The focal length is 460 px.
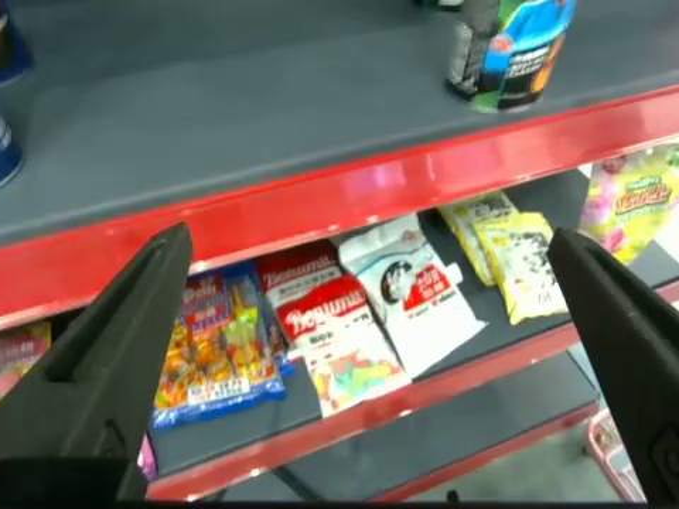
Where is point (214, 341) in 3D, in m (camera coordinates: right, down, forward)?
(-0.165, 0.116, 0.607)

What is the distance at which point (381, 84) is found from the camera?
32.5cm

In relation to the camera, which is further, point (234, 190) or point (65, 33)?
point (65, 33)

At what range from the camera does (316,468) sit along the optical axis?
2.981ft

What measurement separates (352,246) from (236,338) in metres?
0.209

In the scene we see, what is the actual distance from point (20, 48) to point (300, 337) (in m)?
0.422

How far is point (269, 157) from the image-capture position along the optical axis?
0.271 meters

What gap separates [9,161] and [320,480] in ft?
2.701

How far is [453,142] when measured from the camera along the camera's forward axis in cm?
28.9

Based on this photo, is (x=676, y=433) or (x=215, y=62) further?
(x=215, y=62)

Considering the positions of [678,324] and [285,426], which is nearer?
[678,324]

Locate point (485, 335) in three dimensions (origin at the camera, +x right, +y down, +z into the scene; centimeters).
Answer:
(21.1, 11.8, 66.2)

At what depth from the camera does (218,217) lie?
0.846 ft

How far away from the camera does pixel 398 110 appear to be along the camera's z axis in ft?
0.996

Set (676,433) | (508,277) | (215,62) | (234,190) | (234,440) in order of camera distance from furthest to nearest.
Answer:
(508,277) > (234,440) > (215,62) > (234,190) > (676,433)

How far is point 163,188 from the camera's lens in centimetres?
25.3

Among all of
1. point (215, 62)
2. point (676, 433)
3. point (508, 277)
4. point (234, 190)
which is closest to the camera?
point (676, 433)

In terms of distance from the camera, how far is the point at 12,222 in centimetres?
23.7

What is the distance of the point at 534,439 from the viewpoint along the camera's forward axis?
0.986 m

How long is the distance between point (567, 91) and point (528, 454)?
91.7 cm

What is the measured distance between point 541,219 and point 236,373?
0.546m

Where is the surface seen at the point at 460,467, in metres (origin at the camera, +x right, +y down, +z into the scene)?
(0.249, 0.438, 0.937)

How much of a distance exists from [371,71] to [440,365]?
42.7 cm
